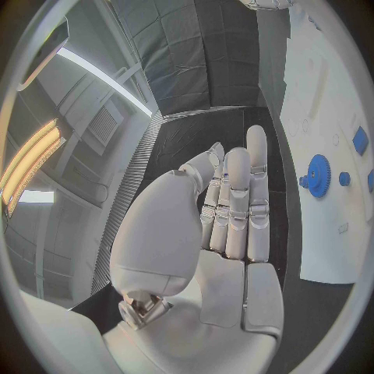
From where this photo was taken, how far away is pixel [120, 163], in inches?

Close to 66.5 in.

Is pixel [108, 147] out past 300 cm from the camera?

no

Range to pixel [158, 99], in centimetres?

Roughly 119.0 cm from the viewpoint.

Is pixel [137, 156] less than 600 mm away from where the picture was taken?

no

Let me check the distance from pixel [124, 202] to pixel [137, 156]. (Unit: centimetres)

That's roughly 60.1 cm.

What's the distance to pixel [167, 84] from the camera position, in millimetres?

Maybe 1016 mm.

